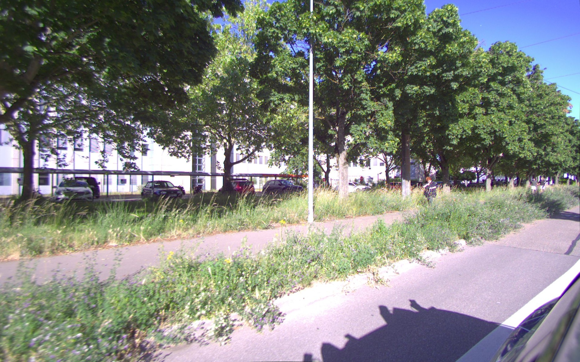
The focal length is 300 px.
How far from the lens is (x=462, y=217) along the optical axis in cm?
793

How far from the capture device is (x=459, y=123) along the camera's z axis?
672 inches

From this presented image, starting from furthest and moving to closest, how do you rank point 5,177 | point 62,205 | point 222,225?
point 5,177 > point 62,205 > point 222,225

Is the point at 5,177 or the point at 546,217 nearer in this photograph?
the point at 546,217

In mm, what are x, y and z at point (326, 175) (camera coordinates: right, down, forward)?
(4072, -239, 30348)

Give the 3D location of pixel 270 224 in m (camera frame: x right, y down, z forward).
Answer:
(-0.46, 1.32, 8.81)

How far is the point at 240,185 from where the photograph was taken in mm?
24175

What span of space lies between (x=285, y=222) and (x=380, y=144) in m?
4.66

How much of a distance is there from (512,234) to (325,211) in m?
5.41

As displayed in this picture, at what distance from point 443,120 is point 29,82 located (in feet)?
47.8

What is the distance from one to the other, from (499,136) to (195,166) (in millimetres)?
47601

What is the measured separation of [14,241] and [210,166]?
48.6 m

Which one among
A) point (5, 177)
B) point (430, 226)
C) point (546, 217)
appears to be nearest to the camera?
point (430, 226)

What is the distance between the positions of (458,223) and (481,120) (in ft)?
35.5

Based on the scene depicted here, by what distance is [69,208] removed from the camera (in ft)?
47.1

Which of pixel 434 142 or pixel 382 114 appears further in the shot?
pixel 434 142

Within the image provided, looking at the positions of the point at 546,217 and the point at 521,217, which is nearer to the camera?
the point at 521,217

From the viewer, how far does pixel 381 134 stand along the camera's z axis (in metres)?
13.1

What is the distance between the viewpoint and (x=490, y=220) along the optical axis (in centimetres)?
821

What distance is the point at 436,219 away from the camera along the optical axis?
8.09 metres

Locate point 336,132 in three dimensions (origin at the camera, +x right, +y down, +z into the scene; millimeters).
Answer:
(2163, -1894, 12995)

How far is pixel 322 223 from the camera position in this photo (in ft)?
29.9

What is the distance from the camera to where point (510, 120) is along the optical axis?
16879 millimetres
